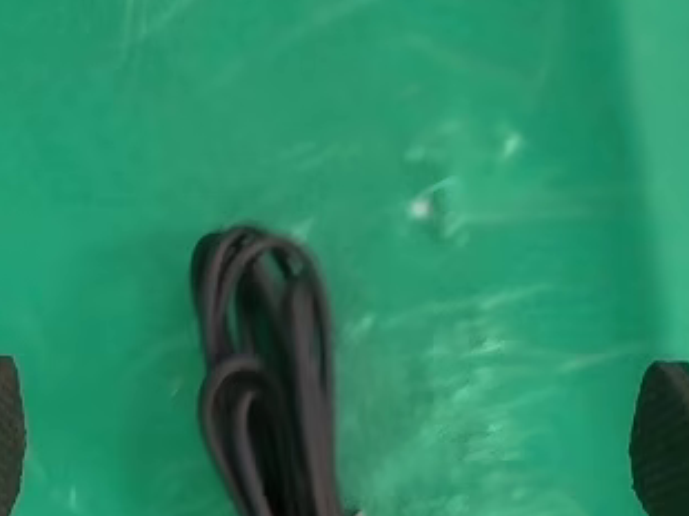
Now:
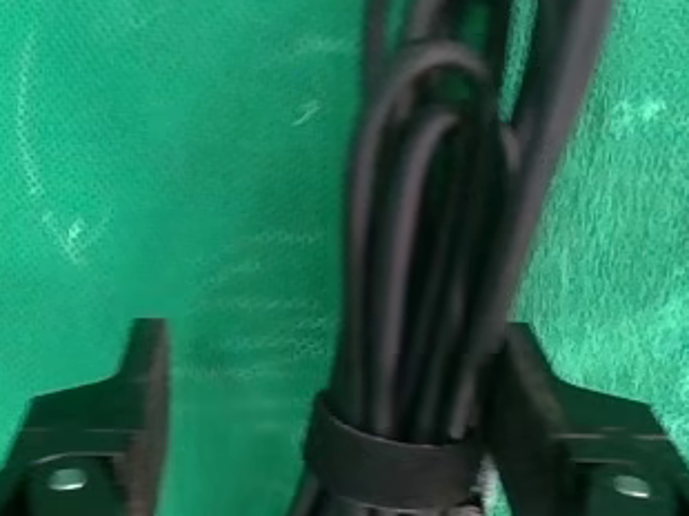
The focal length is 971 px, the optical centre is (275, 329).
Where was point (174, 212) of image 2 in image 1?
[122, 464]
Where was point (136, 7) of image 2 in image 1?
[59, 356]
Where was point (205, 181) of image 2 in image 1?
[133, 440]
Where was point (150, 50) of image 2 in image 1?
[75, 377]
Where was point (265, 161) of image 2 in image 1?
[162, 418]
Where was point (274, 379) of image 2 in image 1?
out of view
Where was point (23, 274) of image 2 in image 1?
out of view
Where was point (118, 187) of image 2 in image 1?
[86, 459]
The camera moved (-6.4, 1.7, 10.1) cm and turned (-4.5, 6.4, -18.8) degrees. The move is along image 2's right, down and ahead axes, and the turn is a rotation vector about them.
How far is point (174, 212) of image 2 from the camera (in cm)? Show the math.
In image 1: (122, 464)
Lens distortion: small
Without the rotation = (122, 464) rotated by (4.5, -6.4, 18.8) degrees = (-13, 315)
Shift in x = -13 - 174 = -187 px
Pixels from centre = -13 - 275 = -288 px
Depth = (focal length * move right - pixels from centre * move ahead) / shift = (971 * (-6.4) - (-288) * 10.1) / (-187) = (-6214.4 - (-2908.8)) / (-187) = -3305.6 / (-187) = 17.7 cm
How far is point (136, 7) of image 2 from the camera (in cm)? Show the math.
In image 1: (59, 356)
Lens distortion: small
Without the rotation = (59, 356) rotated by (4.5, -6.4, 18.8) degrees = (-42, 189)
Shift in y = 189 - 7 = 182 px
Pixels from centre = 189 - 329 = -140 px
Depth = (focal length * move down - pixels from centre * move ahead) / shift = (971 * 1.7 - (-140) * 10.1) / 182 = (1650.7 - (-1414)) / 182 = 3064.7 / 182 = 16.8 cm
